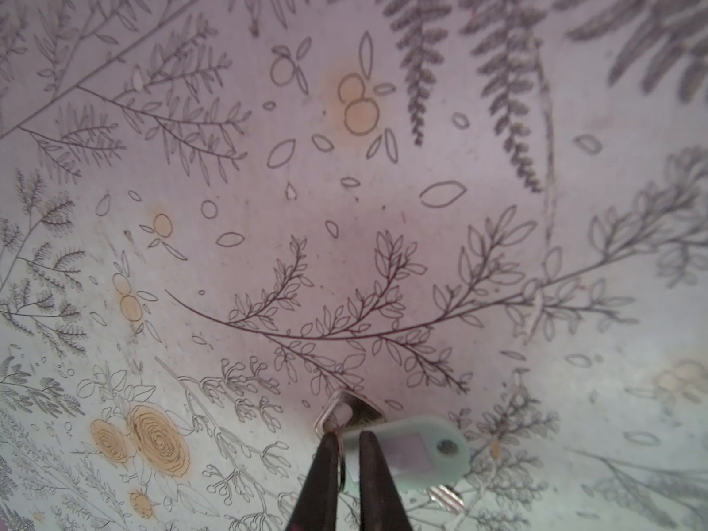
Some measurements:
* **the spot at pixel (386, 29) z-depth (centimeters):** 7.0
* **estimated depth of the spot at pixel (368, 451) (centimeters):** 8.0
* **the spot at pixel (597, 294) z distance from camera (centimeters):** 6.8
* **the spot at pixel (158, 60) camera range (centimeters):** 9.0
